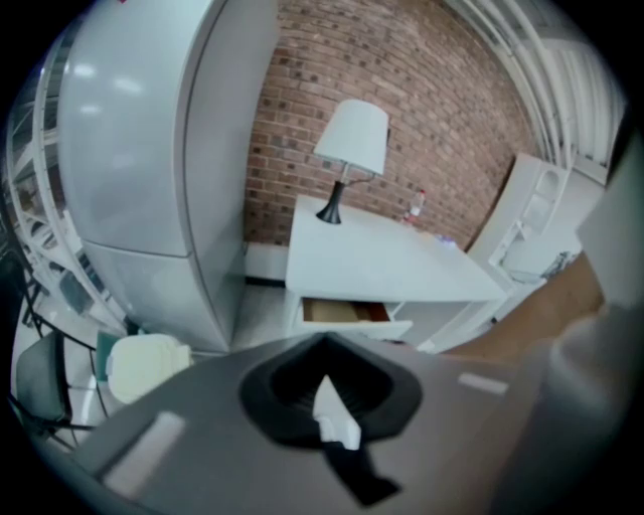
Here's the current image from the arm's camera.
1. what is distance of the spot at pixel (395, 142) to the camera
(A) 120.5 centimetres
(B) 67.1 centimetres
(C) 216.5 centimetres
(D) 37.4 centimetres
(B)
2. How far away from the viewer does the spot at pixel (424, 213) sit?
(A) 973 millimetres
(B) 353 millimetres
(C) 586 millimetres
(A)
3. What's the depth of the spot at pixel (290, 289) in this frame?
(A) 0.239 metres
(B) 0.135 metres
(A)
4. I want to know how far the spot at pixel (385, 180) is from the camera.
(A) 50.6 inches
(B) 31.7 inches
(B)
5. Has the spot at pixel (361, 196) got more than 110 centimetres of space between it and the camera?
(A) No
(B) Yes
(A)
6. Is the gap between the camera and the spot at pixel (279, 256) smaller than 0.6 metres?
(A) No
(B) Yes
(A)
